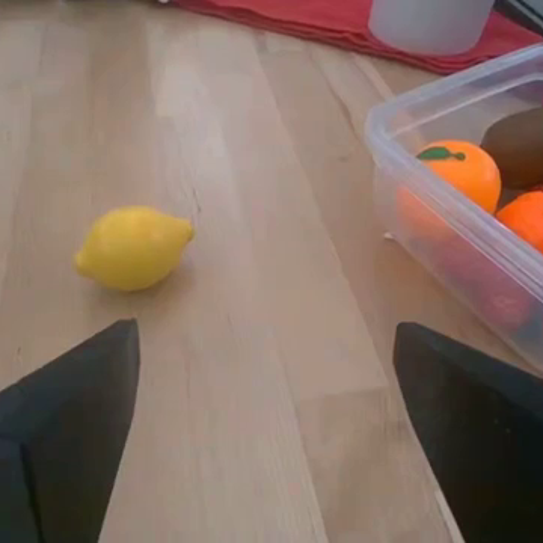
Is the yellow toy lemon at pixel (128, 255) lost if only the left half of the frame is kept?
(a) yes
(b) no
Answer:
(b) no
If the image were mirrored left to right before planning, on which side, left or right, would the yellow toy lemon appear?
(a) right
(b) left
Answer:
(a) right
